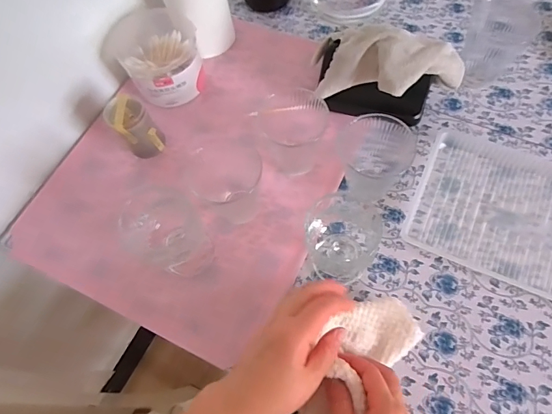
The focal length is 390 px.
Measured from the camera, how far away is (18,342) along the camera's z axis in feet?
2.000

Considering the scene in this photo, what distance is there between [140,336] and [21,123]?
1.835ft

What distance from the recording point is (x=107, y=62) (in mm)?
530

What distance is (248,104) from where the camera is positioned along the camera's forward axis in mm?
539

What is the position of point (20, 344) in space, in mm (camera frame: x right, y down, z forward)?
(-392, 211, 614)

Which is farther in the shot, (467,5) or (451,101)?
(467,5)

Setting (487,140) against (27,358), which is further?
(27,358)

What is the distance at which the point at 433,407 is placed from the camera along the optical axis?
0.367m

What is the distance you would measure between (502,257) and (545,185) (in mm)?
110

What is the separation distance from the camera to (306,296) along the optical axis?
31.9 centimetres

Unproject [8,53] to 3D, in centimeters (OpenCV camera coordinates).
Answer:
(-29.0, -16.7, 43.2)

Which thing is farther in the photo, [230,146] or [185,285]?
[230,146]

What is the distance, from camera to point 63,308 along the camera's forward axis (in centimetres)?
66.8

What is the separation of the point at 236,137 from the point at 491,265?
343 millimetres

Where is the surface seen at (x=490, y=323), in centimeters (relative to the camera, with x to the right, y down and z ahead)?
(22.2, 12.0, 39.1)

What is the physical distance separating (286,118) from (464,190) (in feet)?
0.781

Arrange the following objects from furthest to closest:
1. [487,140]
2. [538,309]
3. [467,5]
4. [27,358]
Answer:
[27,358]
[467,5]
[487,140]
[538,309]

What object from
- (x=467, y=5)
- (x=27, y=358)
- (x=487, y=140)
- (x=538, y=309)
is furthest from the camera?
(x=27, y=358)

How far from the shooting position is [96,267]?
44.6 cm

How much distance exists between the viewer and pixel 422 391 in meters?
0.373

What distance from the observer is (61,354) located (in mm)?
696

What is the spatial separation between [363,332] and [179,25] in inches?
17.92

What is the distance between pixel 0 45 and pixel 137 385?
0.773 m
